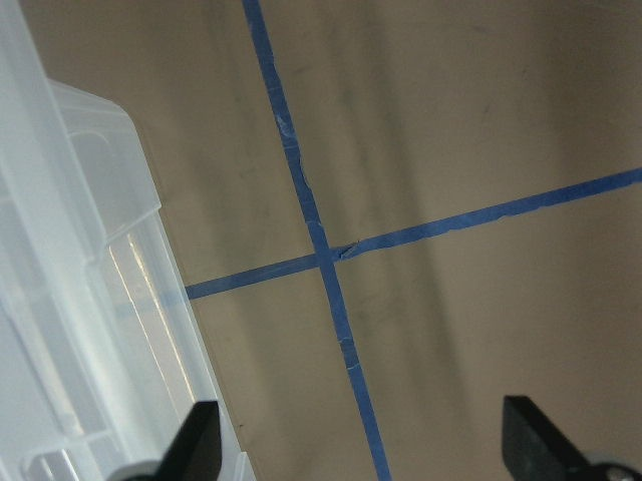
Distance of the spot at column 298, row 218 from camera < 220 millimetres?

No.

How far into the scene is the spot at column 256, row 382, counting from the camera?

~338 millimetres.

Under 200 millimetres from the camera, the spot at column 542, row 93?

No.

